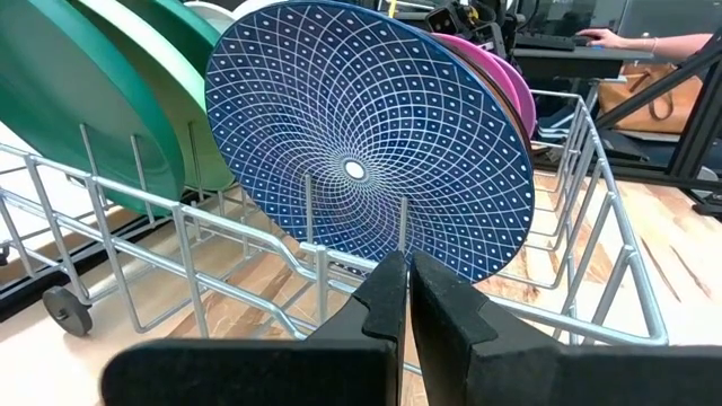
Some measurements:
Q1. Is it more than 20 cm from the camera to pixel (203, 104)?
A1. Yes

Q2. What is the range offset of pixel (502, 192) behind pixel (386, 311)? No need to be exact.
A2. 12 cm

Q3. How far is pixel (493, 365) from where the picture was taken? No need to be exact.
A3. 5 cm

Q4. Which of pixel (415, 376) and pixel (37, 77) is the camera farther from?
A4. Pixel (37, 77)

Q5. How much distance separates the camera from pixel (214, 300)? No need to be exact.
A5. 34 cm

